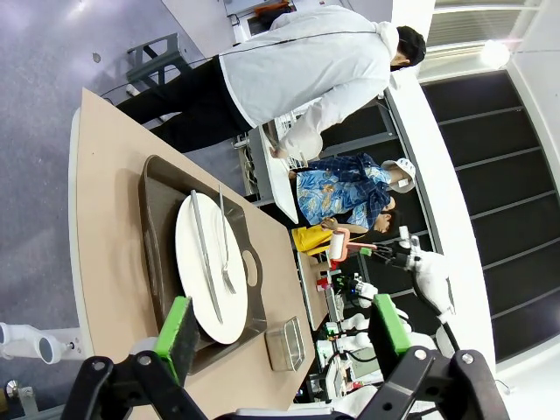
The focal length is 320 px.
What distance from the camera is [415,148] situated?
14.382 feet

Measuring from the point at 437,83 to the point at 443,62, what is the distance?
1.220ft

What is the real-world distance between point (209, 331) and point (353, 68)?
0.99 metres

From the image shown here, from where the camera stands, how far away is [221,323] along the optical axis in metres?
0.49

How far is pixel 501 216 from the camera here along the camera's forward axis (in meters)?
3.86

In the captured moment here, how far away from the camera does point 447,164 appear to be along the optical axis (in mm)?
4204

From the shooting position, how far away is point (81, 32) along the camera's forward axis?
1.41 metres

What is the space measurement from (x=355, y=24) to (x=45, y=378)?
174.8 centimetres

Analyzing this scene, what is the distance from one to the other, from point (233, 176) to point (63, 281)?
2.63m

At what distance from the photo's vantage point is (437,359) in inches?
3.51

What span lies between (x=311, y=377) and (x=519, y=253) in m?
3.69

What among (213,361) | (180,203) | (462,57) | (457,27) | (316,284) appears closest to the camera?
(213,361)

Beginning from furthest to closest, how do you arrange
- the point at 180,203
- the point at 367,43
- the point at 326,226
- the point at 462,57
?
the point at 462,57 > the point at 326,226 > the point at 367,43 > the point at 180,203

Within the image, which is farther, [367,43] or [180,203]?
[367,43]

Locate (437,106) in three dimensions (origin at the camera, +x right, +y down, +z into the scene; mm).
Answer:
(2483, -1695, 4360)

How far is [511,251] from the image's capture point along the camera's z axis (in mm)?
3756

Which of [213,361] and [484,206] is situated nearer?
[213,361]

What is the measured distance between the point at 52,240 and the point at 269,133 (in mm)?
1178

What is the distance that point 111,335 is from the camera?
27.1 centimetres

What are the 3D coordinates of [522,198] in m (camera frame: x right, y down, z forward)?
(3.644, -0.247, 3.776)

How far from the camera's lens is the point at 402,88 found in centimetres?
454.2

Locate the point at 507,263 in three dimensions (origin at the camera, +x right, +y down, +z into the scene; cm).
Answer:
(331.7, 71.5, 376.7)

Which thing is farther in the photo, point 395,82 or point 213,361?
point 395,82
